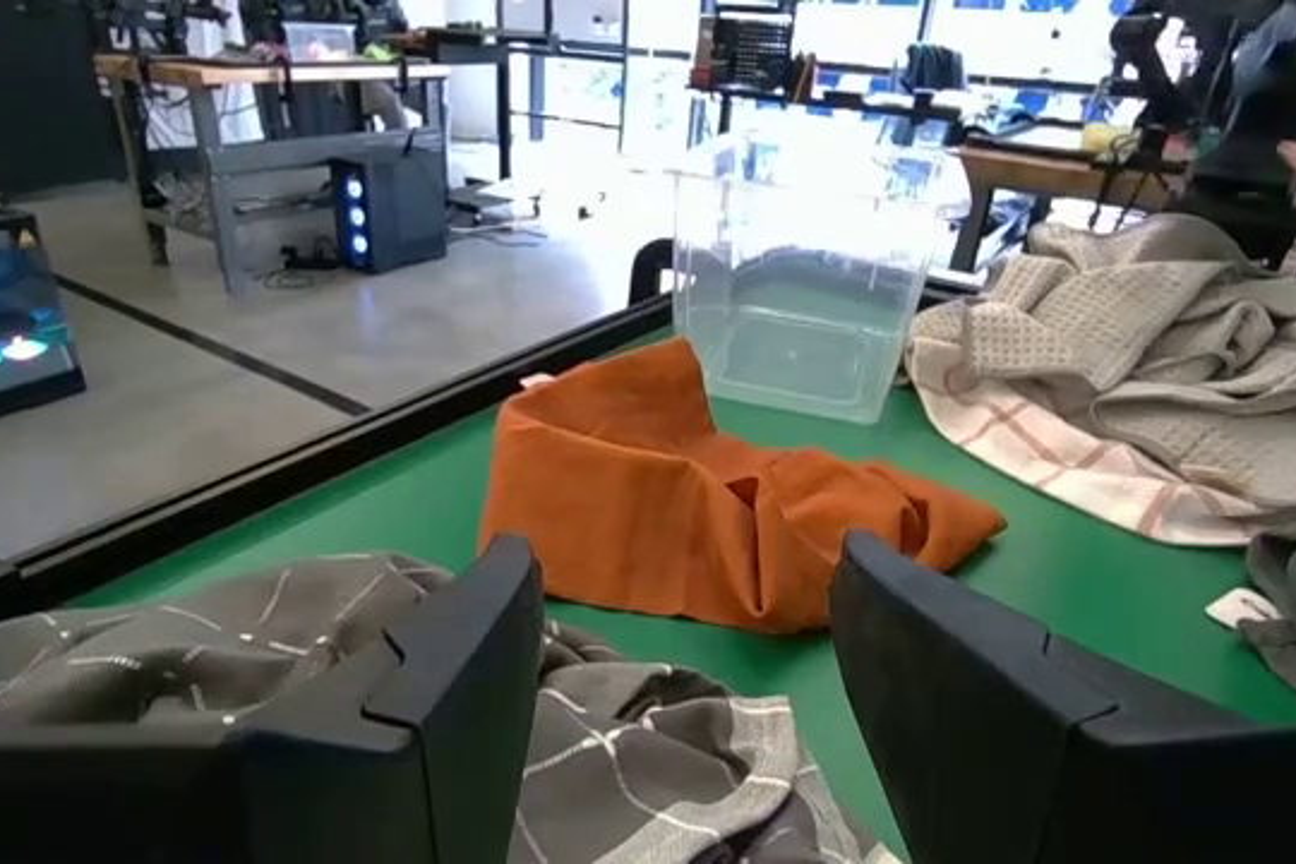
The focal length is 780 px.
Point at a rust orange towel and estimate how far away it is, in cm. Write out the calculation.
Location: (687, 524)
Opposite edges: (495, 450), (998, 530)
Span in pixels = √((998 - 495)² + (530 - 450)²) = 509 px
True span ≈ 24.3 cm
Depth = focal length × true span / span in pixels = 780 × 24.3 / 509 = 37.2 cm
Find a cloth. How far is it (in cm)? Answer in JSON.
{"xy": [1194, 358], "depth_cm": 49.8}
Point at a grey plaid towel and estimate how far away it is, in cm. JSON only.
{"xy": [670, 771], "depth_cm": 22.9}
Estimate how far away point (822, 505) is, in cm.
36.3
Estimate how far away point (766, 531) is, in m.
0.32
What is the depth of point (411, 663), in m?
0.07
